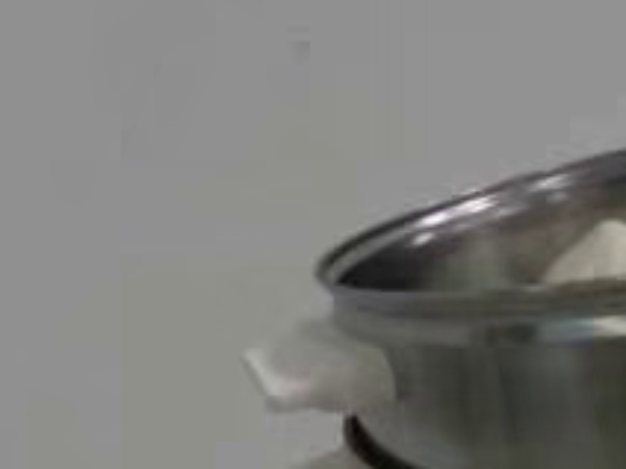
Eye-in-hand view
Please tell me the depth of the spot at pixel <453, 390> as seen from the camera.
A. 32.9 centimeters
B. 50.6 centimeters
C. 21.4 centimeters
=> A. 32.9 centimeters
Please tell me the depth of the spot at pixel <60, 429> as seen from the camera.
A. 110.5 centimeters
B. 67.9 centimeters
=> B. 67.9 centimeters
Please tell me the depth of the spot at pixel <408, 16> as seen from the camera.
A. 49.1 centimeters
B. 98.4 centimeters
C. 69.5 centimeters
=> C. 69.5 centimeters
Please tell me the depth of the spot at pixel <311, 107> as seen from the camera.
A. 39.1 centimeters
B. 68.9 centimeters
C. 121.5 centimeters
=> B. 68.9 centimeters
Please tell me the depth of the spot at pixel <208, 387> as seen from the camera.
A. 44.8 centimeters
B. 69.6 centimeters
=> B. 69.6 centimeters
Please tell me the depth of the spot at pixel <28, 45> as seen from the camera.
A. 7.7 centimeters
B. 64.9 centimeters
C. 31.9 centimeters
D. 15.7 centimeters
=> B. 64.9 centimeters
